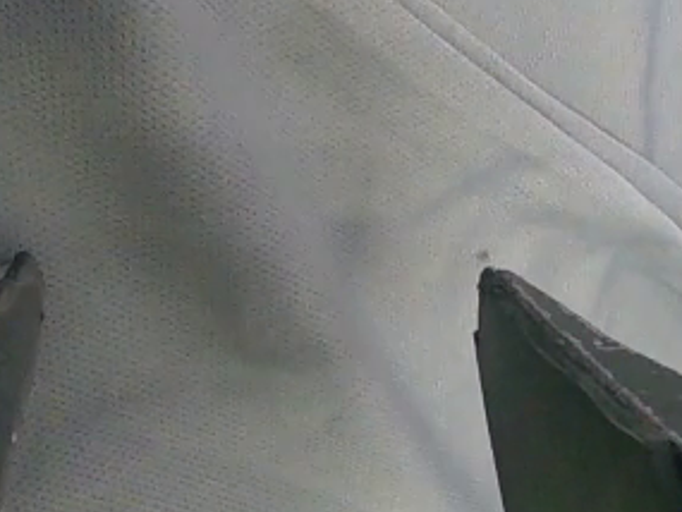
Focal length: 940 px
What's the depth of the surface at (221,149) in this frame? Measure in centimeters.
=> 16 cm
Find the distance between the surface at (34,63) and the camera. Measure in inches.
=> 5 in
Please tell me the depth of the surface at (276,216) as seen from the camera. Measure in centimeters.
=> 17 cm
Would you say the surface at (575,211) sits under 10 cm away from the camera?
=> No
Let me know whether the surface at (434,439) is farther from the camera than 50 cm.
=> No
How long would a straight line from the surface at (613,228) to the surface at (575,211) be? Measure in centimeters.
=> 2 cm
